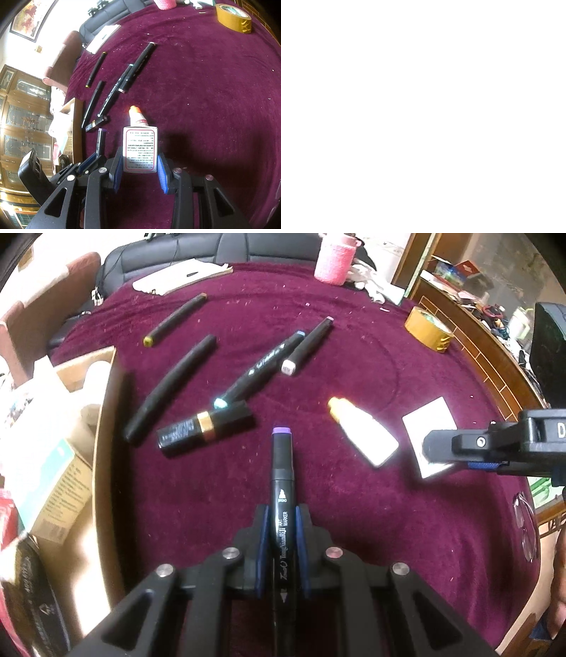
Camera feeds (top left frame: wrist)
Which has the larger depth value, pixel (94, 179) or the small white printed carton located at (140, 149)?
the small white printed carton located at (140, 149)
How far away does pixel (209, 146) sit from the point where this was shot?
127 mm
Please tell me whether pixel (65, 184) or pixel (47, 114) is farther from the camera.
pixel (47, 114)
